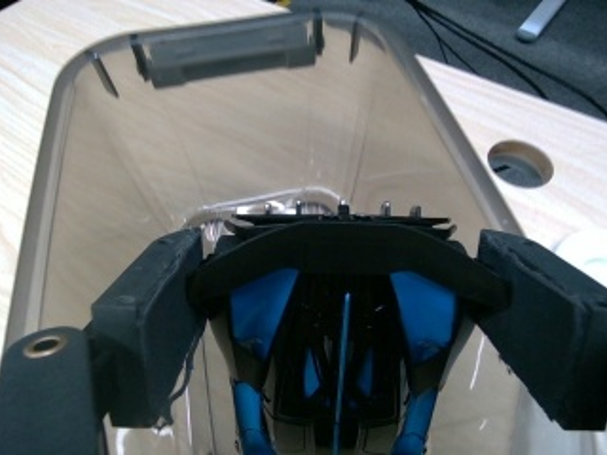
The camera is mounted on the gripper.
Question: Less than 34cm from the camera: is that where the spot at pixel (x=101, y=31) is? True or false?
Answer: False

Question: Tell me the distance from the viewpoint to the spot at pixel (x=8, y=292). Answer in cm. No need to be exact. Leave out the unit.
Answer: 27

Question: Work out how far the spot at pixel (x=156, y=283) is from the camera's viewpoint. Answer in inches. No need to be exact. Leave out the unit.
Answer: 3

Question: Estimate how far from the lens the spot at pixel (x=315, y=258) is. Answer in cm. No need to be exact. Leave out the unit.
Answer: 8

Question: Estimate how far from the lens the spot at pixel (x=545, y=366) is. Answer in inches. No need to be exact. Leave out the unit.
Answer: 3

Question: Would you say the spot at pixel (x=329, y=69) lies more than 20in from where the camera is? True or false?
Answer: False

